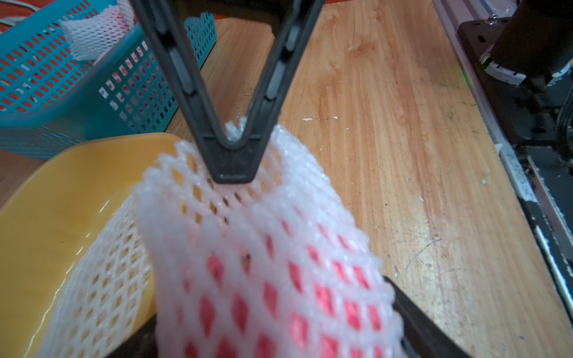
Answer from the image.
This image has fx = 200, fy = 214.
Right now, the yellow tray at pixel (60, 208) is 23.4 cm from the gripper tips.
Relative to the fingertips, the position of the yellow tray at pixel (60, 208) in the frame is higher.
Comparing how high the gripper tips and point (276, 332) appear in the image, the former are higher.
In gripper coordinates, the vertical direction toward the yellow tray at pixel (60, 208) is down.
